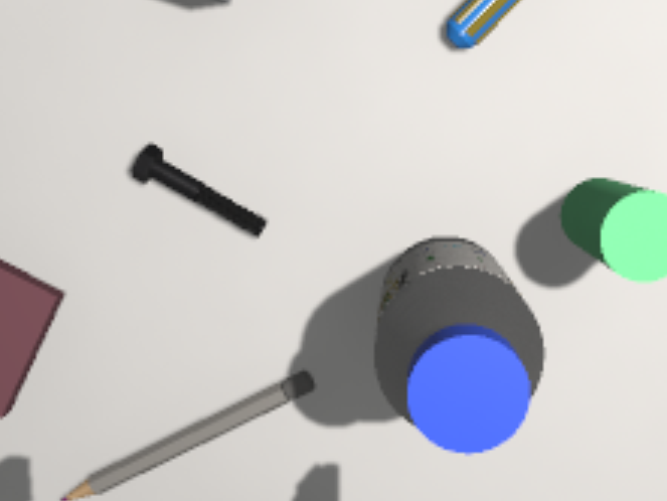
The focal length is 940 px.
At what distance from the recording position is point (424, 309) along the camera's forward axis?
25.0 cm

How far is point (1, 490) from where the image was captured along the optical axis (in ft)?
1.225

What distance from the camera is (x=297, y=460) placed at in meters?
0.363

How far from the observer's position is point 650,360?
348 mm

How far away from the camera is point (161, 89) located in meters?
0.348

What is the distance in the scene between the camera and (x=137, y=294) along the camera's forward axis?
1.177 ft
